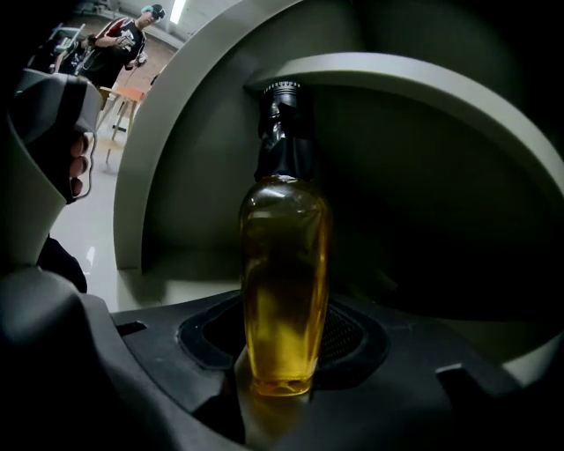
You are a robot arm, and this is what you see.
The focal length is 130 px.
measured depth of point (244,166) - 0.13 m.
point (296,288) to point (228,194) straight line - 0.12 m.
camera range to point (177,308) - 0.05 m.
